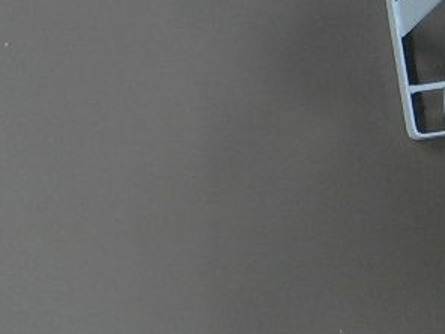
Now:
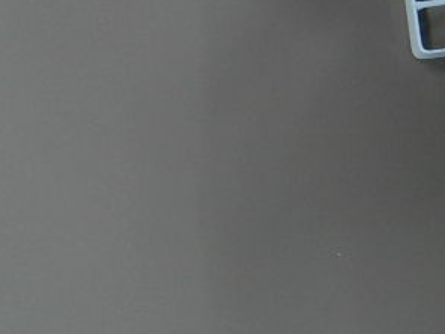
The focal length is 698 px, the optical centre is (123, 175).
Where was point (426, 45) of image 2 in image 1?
[420, 128]
